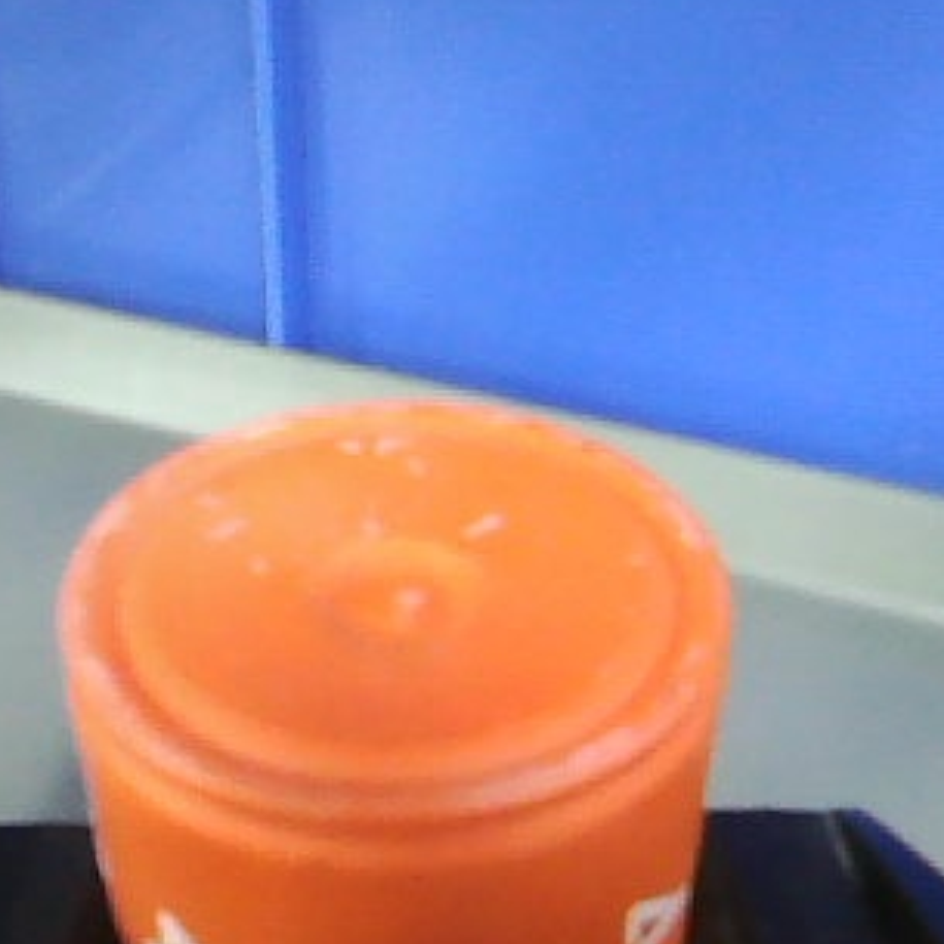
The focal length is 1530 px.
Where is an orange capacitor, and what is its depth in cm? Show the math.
Pixel: (400, 648)
Edges: (100, 849), (694, 849)
Size in the image = 694 - 100 = 594 px
Physical size ~ 3.6 cm
Depth = focal length * physical size / size in the image = 1530 * 3.6 / 594 = 9.3 cm
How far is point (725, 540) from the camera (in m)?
0.247
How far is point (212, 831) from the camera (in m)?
0.084
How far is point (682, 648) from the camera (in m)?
0.088
